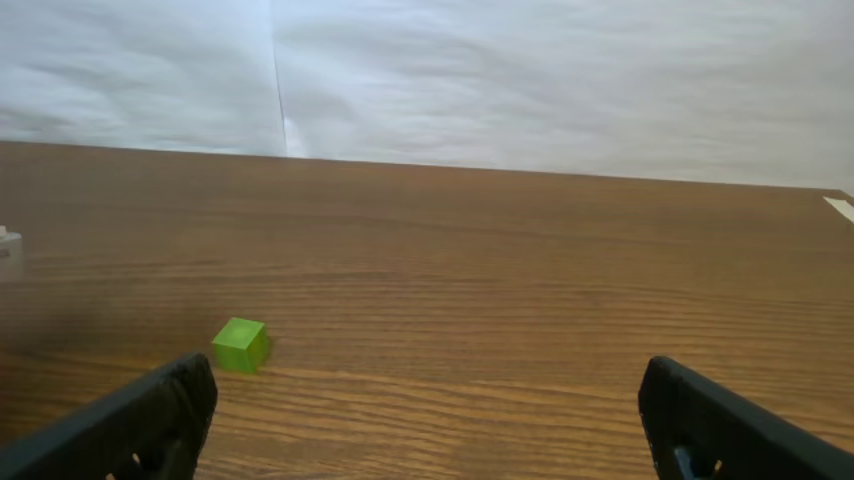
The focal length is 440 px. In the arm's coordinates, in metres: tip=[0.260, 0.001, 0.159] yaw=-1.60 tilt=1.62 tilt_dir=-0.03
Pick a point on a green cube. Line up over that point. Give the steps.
Green cube: pixel (242, 342)
Spot straight below the gripper: below the image
Error right in the image ~ -0.132 m
Error up in the image ~ 0.142 m
Image right, in the arm's axes = (cos(yaw), sin(yaw)) = (cos(-1.60), sin(-1.60)) = (-0.029, -1.000)
Image up, in the arm's axes = (-sin(yaw), cos(yaw)) = (1.000, -0.029)
Move = error right * image right + error up * image up = -0.132 * (-0.029, -1.000) + 0.142 * (1.000, -0.029) = (0.146, 0.128) m
New position = tip + move = (0.260, 0.001) + (0.146, 0.128) = (0.406, 0.129) m
Distance to move = sqrt(0.146**2 + 0.128**2) = 0.194 m
Already lined up (within 0.02 m)? 0.194 >= 0.02, so no
